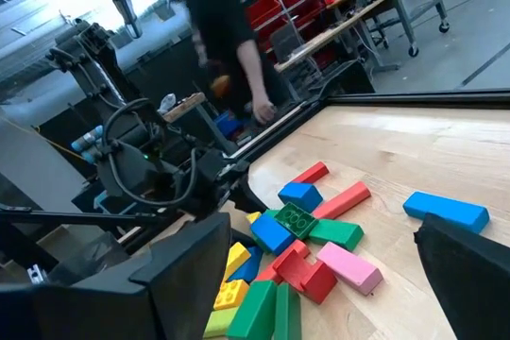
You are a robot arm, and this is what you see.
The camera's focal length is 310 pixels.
Prompt: In this shot, which object is closer to the gripper's fingertips, the blue block at 465,213 or the blue brick at 270,231?
Response: blue block

Prompt: What horizontal direction, left or right, takes the long red block at 356,194 to the blue brick at 270,231 in this picture?
Response: left

Prompt: Is 0.1 m forward too far, in the sense that the gripper's fingertips would go past the long red block at 356,194?
Response: no

